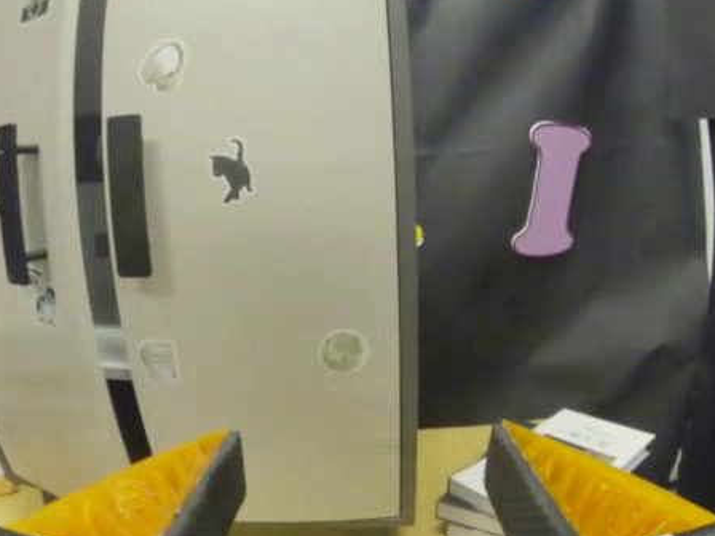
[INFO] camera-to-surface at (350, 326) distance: 433 millimetres
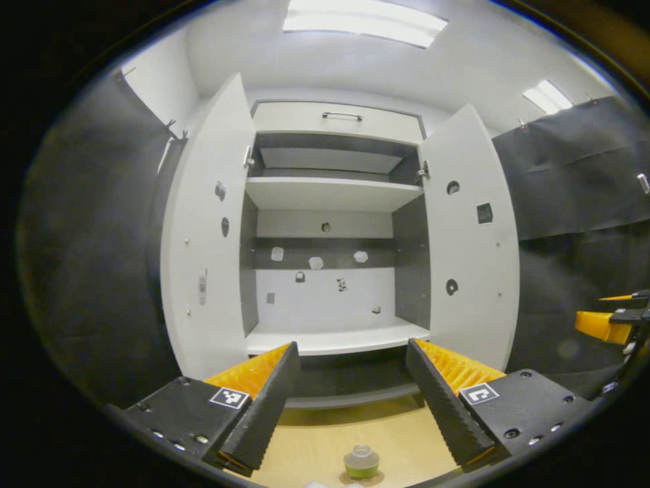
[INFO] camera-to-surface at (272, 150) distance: 586 millimetres
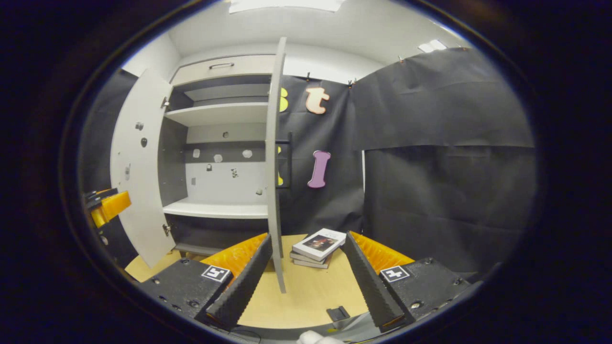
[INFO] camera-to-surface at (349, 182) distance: 1150 millimetres
